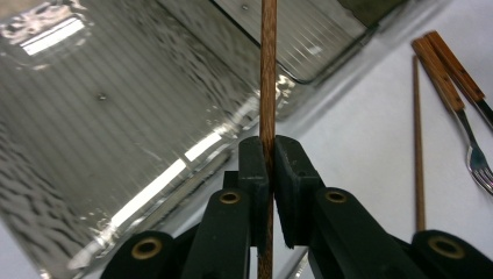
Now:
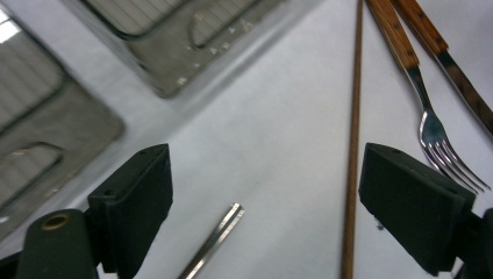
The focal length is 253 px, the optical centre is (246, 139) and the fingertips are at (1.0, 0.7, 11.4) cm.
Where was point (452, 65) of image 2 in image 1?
[488, 110]
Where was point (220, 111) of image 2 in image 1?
[318, 134]
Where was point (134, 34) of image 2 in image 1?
[304, 80]
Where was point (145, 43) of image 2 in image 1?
[306, 86]
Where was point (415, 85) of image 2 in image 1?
[463, 124]
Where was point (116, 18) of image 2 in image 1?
[292, 69]
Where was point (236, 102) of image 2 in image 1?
[329, 128]
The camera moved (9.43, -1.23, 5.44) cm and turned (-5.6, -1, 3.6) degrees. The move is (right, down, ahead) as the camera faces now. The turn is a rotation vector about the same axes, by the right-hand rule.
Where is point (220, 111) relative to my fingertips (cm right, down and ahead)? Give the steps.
Same point in image 1: (318, 134)
Lens distortion: small
With the camera's turn undone = (318, 134) rotated by (5.6, 1, -3.6) degrees = (322, 104)
Parallax in x = 322 - 220 = 102 px
Pixels from centre = 322 - 246 = 76 px
Depth = (focal length × move right - pixels from centre × move ahead) / parallax = (253 × 9.43 - 76 × 5.44) / 102 = (2385.79 - 413.44) / 102 = 1972.35 / 102 = 19.3 cm
Right of the camera = (x - centre x) × depth / focal length = (220 - 246) × 19.3 / 253 = -2.0 cm
Down from the camera = (y - centre y) × depth / focal length = (111 - 139) × 19.3 / 253 = -2.1 cm
From the fingertips = (right, down, depth) - fingertips = (-2.0, -2.1, 19.3) - (1.0, 0.7, 11.4) = (-3.0, -2.8, 7.9) cm
If I closed now, would that point be between the fingertips? no
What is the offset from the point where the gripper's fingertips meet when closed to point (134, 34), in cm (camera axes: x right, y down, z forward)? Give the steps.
Same point in image 1: (304, 80)
Lens distortion: small
With the camera's turn undone = (304, 80) rotated by (5.6, 1, -3.6) degrees = (306, 49)
Parallax in x = 306 - 134 = 172 px
Pixels from centre = 306 - 246 = 60 px
Depth = (focal length × move right - pixels from centre × move ahead) / parallax = (253 × 9.43 - 60 × 5.44) / 172 = (2385.79 - 326.4) / 172 = 2059.39 / 172 = 12.0 cm
Right of the camera = (x - centre x) × depth / focal length = (134 - 246) × 12.0 / 253 = -5.3 cm
Down from the camera = (y - centre y) × depth / focal length = (34 - 139) × 12.0 / 253 = -5.0 cm
From the fingertips = (right, down, depth) - fingertips = (-5.3, -5.0, 12.0) - (1.0, 0.7, 11.4) = (-6.3, -5.7, 0.6) cm
If I closed now, would that point be between the fingertips? no
